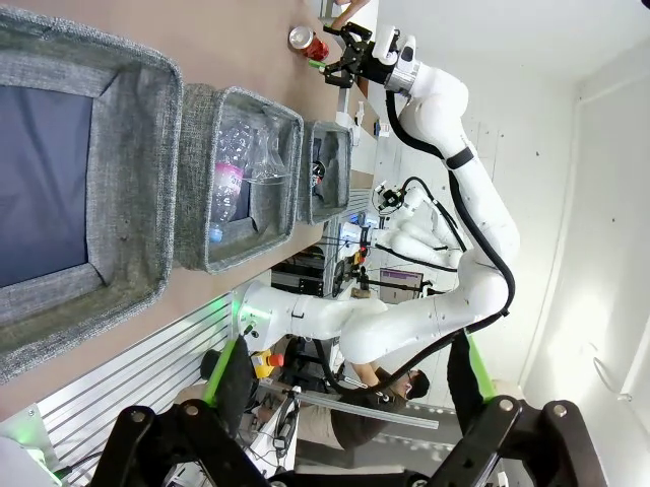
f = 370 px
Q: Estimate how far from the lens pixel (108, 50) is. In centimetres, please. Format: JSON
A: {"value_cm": 22}
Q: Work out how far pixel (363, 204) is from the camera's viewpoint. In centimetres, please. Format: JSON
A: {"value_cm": 260}
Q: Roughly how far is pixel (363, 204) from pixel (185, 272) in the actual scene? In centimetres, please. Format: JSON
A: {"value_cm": 219}
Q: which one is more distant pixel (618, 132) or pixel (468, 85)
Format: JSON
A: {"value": "pixel (468, 85)"}
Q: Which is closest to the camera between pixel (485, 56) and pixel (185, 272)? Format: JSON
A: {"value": "pixel (185, 272)"}
